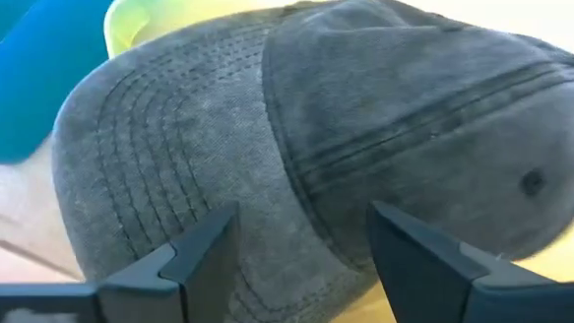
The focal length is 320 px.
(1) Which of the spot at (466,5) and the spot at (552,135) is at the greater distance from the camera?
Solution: the spot at (466,5)
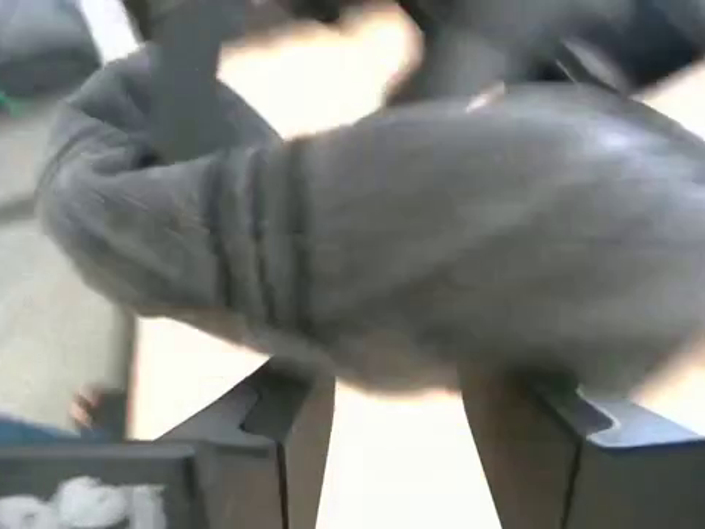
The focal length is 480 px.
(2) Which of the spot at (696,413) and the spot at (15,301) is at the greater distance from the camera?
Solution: the spot at (15,301)
